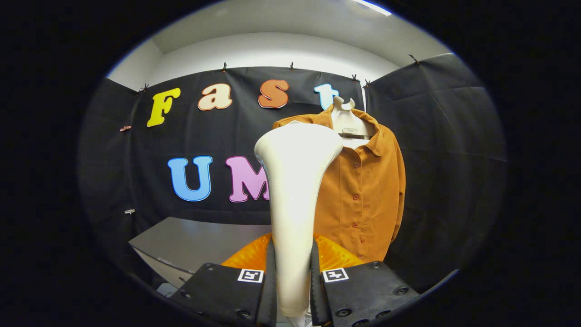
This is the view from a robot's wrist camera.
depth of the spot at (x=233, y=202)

83.9 cm.

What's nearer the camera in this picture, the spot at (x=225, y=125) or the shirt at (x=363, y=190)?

The shirt at (x=363, y=190).

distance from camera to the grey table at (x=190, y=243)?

32.0 cm.

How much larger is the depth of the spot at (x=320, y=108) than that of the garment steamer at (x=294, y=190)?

80.8 cm.

